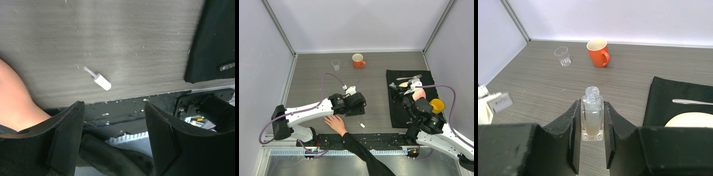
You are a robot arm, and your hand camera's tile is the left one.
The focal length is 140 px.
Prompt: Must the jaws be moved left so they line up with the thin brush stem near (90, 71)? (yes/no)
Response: Yes

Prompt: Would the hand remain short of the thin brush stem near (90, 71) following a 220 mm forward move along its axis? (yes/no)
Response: No

